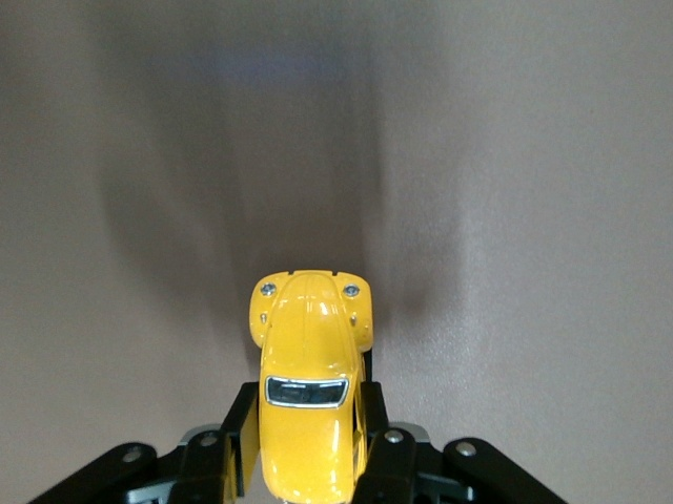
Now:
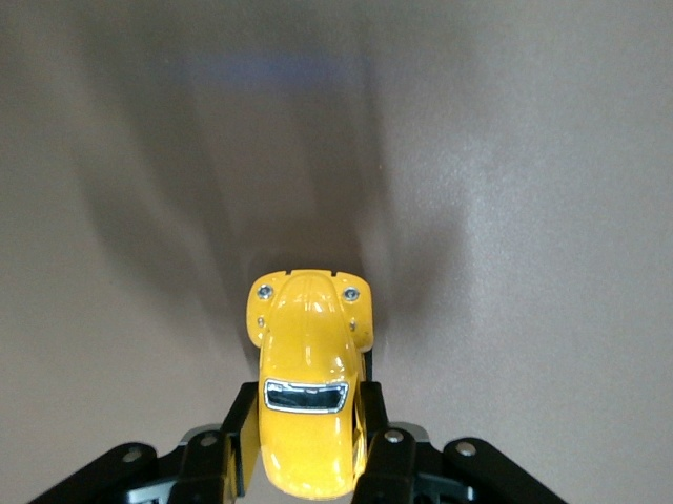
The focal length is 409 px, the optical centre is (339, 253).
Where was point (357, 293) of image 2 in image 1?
moved
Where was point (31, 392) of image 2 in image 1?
out of view
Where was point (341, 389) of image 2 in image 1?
moved
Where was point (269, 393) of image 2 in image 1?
moved
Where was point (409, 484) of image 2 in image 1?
on the gripper
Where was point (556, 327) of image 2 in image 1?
out of view
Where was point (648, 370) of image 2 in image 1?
out of view
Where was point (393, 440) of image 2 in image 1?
on the gripper
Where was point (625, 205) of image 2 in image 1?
out of view
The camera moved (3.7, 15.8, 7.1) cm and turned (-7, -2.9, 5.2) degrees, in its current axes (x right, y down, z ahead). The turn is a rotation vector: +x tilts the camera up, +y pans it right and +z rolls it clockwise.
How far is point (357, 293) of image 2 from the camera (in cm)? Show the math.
In image 1: it moved, so can't triangulate
Depth by eye ≈ 14.3 cm
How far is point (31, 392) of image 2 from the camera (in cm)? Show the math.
In image 1: out of view, so can't triangulate
Depth by eye ≈ 18.7 cm
